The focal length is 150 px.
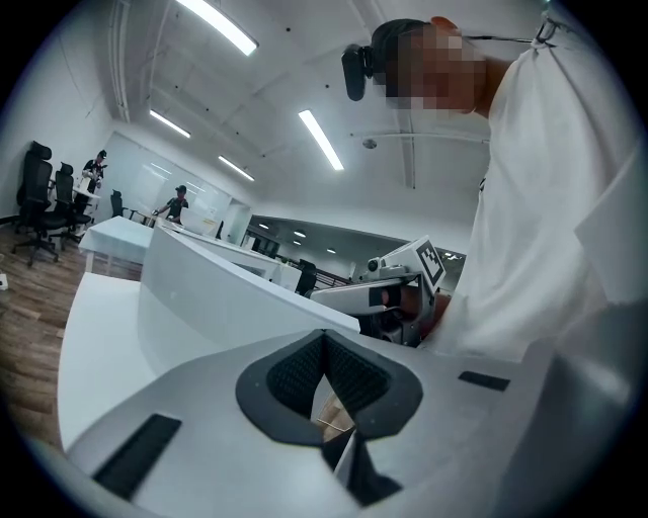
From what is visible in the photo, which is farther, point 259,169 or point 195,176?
point 259,169

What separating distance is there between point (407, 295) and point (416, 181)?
3646 millimetres

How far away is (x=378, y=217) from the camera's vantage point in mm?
3337

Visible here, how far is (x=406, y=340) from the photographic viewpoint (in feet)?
0.57

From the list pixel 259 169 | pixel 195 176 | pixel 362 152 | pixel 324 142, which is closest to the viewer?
pixel 324 142

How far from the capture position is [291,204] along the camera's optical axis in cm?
455.3

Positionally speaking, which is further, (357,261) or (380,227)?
(357,261)

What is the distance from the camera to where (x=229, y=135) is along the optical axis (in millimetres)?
3202

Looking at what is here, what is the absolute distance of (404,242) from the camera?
3067 mm

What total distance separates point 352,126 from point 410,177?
1.52 metres

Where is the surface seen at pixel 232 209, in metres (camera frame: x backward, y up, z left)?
(-4.903, 1.688, 3.245)

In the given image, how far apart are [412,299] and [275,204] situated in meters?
5.30

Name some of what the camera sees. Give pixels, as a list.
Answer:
- door panel (213, 298)

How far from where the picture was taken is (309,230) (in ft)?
18.04

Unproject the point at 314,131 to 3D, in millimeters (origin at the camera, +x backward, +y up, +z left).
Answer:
(-1811, 1790, 121)

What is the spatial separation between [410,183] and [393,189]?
428 millimetres

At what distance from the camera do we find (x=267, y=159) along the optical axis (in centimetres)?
408.7

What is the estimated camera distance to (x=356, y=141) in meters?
2.58
